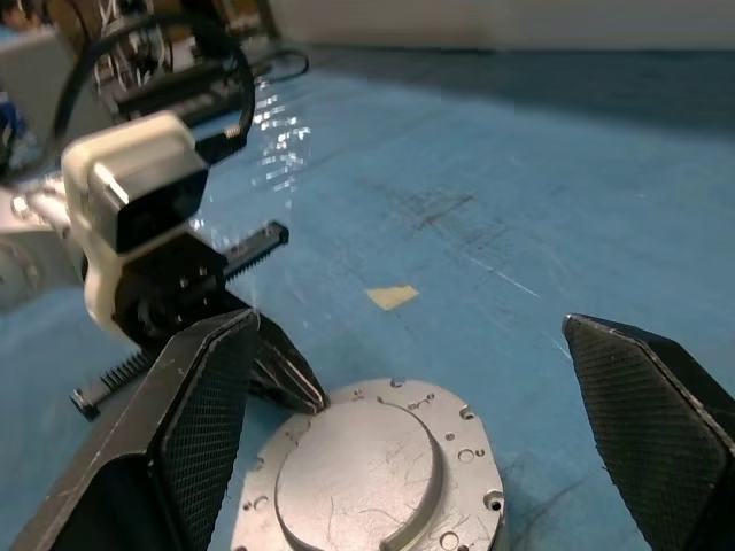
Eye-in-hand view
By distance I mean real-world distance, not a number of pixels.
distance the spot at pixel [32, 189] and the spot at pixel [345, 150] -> 31.1cm
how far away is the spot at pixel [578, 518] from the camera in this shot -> 16.1cm
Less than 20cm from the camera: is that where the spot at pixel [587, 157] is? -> no
